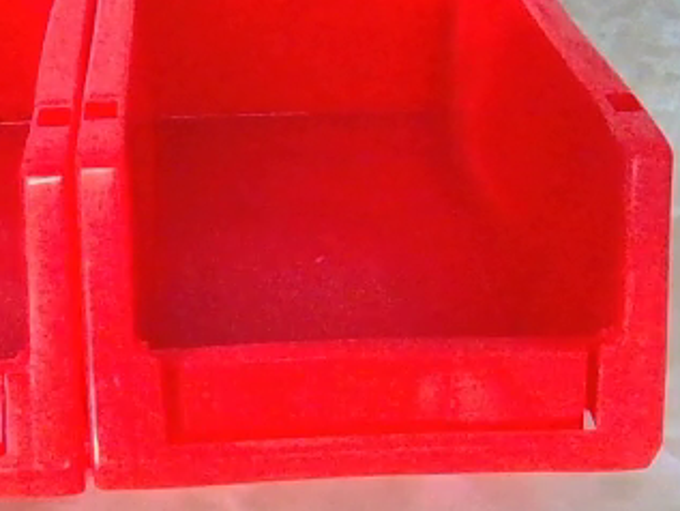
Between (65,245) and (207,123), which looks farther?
(207,123)

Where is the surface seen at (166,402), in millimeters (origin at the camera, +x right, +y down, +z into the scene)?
(-35, 29, 164)

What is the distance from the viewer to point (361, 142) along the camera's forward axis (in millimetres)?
302

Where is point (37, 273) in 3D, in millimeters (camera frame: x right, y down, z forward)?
(-59, 3, 160)

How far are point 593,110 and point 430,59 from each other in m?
0.117

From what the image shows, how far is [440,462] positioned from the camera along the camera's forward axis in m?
0.178

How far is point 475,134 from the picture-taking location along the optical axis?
0.274 meters

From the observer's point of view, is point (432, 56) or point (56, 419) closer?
point (56, 419)

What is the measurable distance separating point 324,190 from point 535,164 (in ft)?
0.255

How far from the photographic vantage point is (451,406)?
175 mm

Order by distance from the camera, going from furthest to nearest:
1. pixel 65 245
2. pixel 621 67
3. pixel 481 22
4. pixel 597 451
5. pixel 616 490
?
1. pixel 621 67
2. pixel 481 22
3. pixel 616 490
4. pixel 597 451
5. pixel 65 245

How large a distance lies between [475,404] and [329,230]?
0.103 m

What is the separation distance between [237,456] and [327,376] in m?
0.024

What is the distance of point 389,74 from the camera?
0.996 ft

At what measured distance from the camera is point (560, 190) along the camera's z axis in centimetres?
21.1

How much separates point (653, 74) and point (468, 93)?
119 millimetres

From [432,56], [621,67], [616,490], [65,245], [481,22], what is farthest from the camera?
[621,67]

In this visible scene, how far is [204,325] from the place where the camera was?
0.234 metres

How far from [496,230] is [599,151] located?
0.229 feet

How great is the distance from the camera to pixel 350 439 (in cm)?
17.3

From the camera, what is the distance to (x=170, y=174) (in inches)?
11.05

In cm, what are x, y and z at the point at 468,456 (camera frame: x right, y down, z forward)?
(2.6, 4.2, 17.8)
